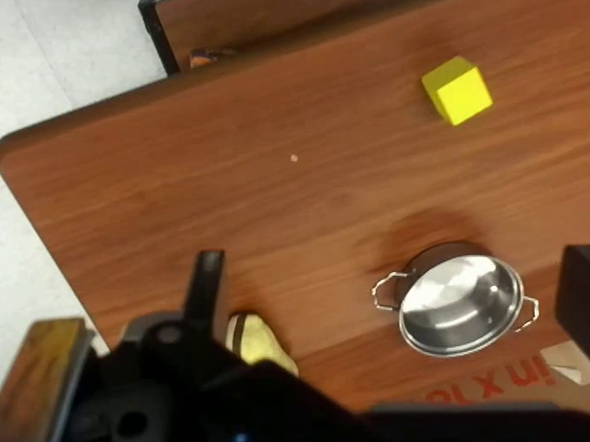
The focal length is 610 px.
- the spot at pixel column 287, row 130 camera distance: 42.1 centimeters
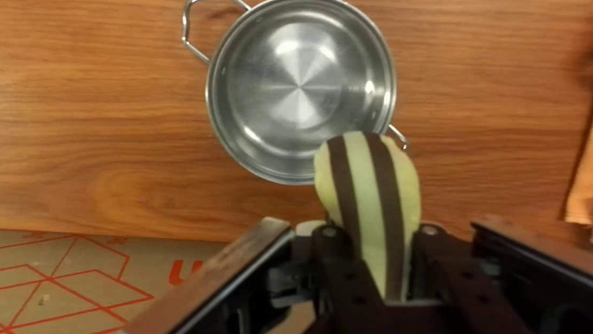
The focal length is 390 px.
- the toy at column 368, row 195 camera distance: 13.3 centimeters
